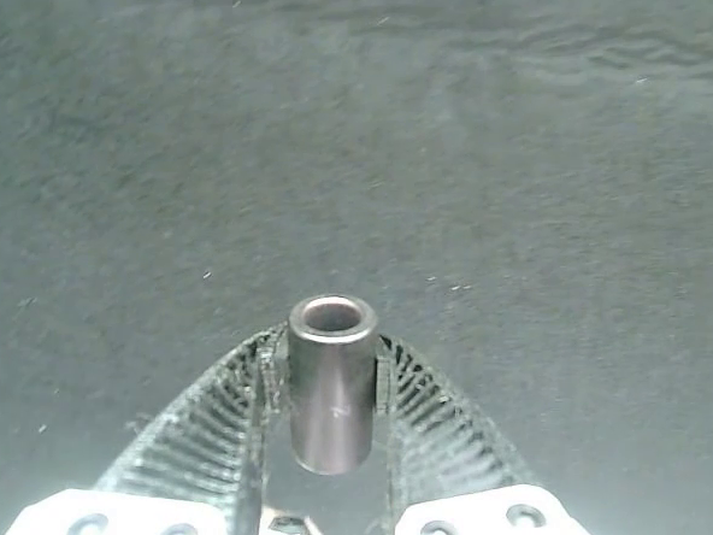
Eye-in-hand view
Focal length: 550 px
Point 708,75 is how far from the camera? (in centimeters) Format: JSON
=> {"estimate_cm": 25.4}
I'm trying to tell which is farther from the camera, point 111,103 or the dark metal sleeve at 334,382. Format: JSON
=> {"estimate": "point 111,103"}
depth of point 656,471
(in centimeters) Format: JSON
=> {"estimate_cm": 27.3}
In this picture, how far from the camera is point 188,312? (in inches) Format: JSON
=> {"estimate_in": 9.2}
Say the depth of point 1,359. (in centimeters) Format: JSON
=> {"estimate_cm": 22.6}
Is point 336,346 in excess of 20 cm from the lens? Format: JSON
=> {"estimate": false}
